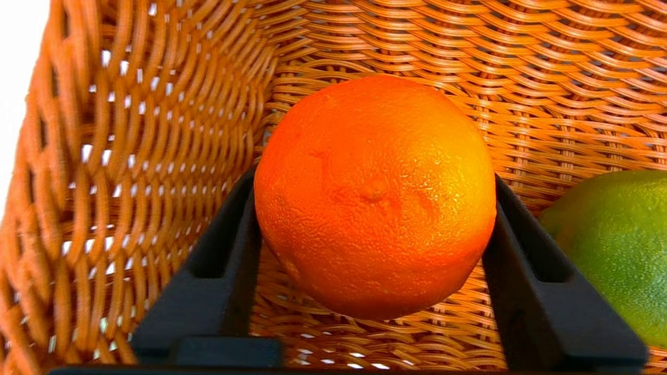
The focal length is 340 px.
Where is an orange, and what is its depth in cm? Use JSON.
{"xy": [376, 183], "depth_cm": 8.2}
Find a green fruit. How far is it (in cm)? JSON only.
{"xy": [605, 220], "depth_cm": 11.7}
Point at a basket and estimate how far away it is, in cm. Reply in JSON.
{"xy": [170, 77], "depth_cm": 10.8}
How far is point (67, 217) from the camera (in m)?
0.086
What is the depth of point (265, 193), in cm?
9.5
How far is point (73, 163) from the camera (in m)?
0.084
